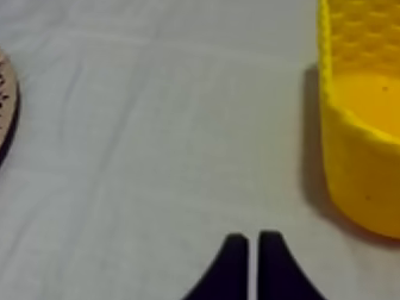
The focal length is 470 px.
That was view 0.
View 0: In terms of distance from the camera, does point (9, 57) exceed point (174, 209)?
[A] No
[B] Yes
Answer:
[B]
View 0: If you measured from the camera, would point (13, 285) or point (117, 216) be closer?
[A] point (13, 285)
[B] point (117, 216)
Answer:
[A]
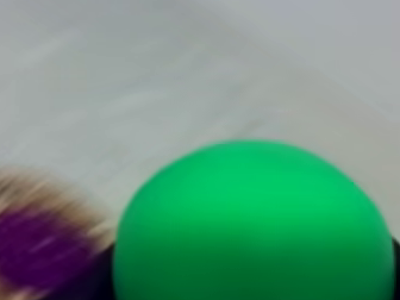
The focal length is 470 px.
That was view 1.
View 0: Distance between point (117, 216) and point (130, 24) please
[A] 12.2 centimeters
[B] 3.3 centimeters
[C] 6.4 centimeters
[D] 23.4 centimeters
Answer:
[D]
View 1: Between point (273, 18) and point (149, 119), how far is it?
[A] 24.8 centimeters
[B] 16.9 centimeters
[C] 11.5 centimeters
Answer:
[B]
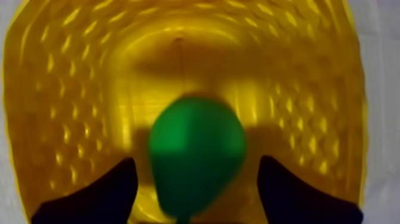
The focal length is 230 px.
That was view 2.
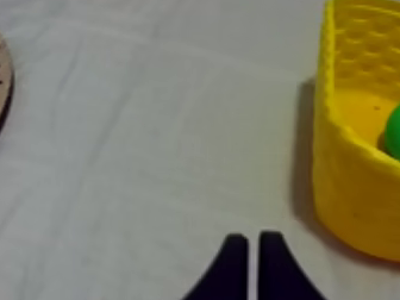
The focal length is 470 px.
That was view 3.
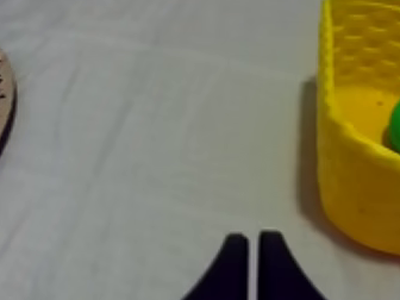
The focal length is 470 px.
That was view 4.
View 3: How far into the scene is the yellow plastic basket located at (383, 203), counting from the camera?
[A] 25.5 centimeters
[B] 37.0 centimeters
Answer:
[A]
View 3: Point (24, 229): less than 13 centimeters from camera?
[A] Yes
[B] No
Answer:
[B]
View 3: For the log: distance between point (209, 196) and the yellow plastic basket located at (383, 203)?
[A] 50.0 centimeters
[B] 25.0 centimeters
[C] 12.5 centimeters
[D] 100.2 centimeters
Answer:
[C]
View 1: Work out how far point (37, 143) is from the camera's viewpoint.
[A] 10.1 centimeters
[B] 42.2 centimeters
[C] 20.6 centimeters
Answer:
[B]
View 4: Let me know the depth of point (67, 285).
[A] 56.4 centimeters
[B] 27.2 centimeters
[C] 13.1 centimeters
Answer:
[B]
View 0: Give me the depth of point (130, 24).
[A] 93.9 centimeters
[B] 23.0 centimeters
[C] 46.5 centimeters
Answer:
[C]
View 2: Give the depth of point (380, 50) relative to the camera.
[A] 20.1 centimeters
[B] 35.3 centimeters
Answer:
[A]
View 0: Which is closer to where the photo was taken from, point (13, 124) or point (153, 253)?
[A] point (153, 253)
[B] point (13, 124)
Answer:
[A]
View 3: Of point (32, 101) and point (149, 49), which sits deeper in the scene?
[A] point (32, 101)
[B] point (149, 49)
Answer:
[B]
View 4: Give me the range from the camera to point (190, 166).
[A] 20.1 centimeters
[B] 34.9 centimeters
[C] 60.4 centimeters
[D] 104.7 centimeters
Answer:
[B]
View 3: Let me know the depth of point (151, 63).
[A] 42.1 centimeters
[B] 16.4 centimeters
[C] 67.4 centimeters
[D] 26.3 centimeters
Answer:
[A]
